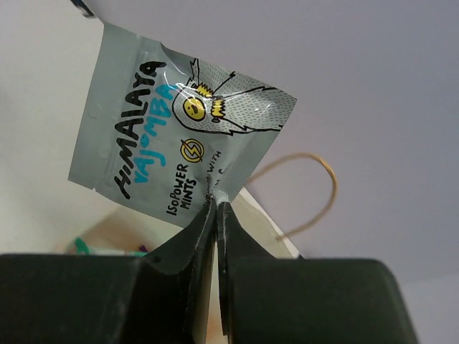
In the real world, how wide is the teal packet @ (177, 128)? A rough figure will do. 4 inches.
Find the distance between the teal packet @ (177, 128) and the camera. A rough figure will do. 6 inches.
